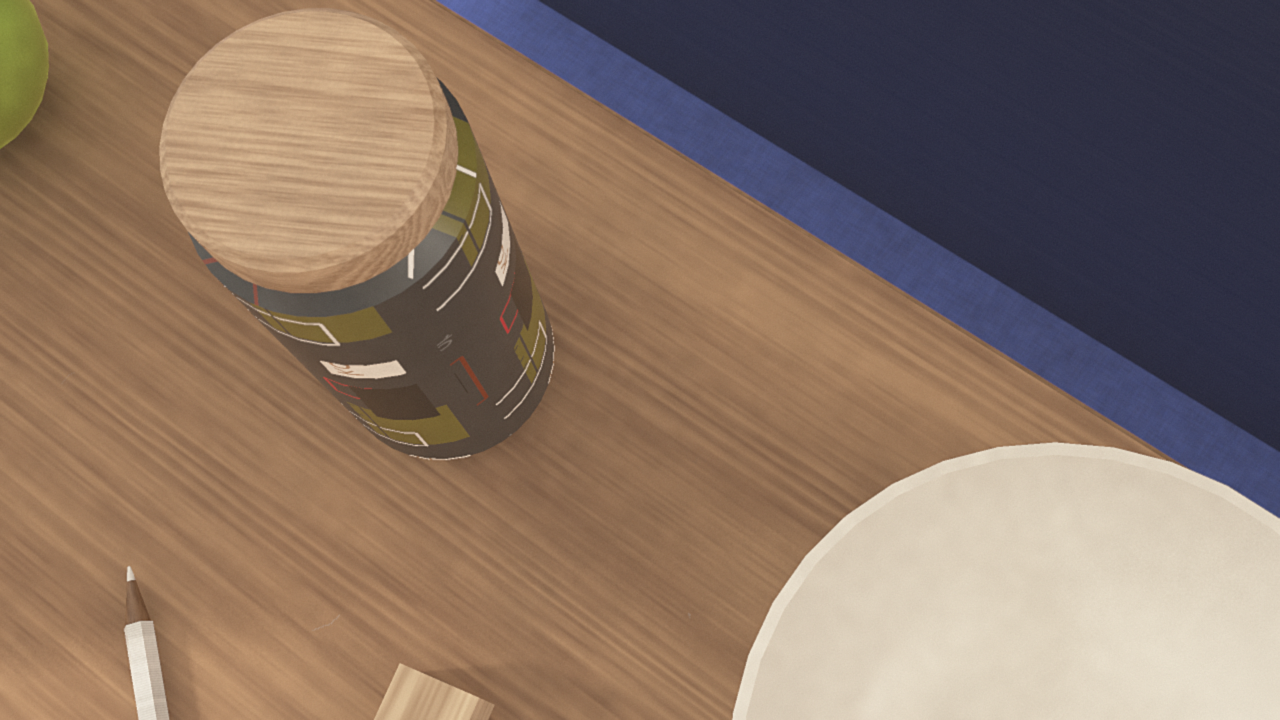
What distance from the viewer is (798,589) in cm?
33.6

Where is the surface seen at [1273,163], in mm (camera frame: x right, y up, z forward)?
(322, 100, 729)

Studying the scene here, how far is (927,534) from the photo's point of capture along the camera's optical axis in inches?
14.07

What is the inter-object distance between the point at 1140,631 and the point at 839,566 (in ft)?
0.28

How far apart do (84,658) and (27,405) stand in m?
0.08

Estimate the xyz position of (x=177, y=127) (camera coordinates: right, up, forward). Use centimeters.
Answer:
(-8.9, 4.5, 27.7)

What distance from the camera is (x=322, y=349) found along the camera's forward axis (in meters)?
0.31

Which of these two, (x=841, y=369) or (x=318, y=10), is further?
(x=841, y=369)

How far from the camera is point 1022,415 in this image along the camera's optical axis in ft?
1.29

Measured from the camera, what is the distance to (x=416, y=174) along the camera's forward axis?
0.885 ft

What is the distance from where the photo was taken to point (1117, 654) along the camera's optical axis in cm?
36.8

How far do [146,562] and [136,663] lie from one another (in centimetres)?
3.0

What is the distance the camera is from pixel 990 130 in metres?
0.88

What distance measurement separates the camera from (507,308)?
33.8cm

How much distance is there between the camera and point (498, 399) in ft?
1.21

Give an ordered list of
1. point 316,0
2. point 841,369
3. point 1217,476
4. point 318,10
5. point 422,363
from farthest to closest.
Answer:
1. point 1217,476
2. point 316,0
3. point 841,369
4. point 422,363
5. point 318,10

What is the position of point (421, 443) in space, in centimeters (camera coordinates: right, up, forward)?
(-5.8, -2.2, 38.0)

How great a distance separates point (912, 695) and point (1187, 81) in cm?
46.2

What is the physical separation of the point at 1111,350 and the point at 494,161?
716 mm

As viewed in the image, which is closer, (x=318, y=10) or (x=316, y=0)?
(x=318, y=10)

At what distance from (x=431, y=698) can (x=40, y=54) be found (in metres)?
0.22

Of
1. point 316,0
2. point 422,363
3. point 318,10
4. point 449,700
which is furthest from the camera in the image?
point 316,0

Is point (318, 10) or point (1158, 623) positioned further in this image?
point (1158, 623)
